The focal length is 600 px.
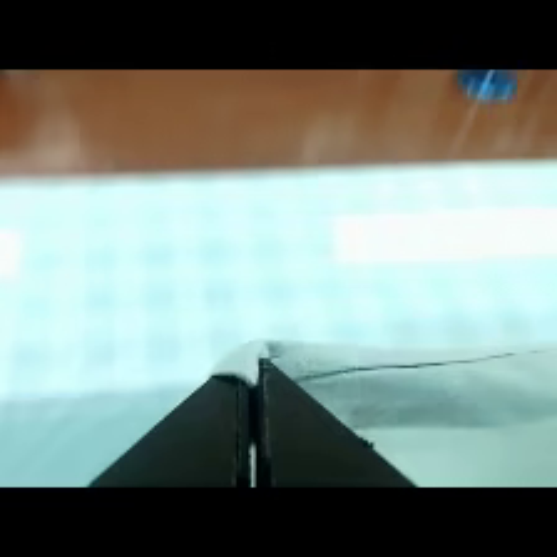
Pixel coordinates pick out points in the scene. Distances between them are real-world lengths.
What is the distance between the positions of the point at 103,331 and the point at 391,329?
0.363 m

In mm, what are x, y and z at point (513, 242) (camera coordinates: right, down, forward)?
(368, -66, 866)

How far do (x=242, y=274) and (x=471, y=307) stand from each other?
0.308 metres

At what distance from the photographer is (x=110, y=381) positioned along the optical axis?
0.695 m

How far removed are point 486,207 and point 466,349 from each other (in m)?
0.259

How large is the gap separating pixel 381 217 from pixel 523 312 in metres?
0.234

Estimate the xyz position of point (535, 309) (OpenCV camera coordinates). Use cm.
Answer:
(37.0, 2.9, 80.1)

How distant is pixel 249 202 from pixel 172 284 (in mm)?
182

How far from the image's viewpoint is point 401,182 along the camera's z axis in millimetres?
919

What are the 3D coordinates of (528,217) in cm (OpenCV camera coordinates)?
(40.3, -10.6, 89.5)

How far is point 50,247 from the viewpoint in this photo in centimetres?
80.3

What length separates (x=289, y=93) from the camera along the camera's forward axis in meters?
1.011

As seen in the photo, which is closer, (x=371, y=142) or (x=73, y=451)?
(x=73, y=451)

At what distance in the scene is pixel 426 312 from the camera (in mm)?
787

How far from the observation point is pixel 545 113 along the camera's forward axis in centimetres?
103.0

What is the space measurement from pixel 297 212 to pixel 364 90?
30.5cm

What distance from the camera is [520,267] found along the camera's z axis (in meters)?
0.840

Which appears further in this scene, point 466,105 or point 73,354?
point 466,105

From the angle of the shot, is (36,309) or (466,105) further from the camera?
(466,105)

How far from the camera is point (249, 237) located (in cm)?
83.9

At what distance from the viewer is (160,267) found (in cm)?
79.8
